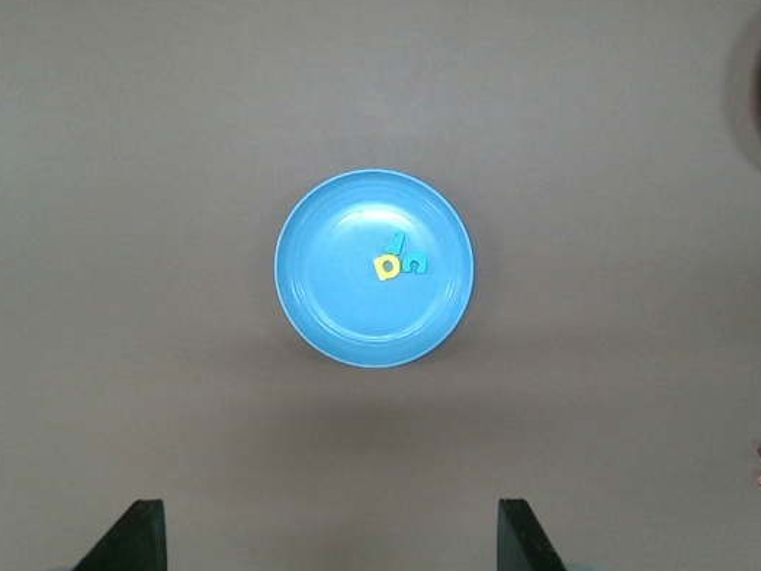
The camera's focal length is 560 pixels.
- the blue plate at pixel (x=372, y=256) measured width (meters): 0.196
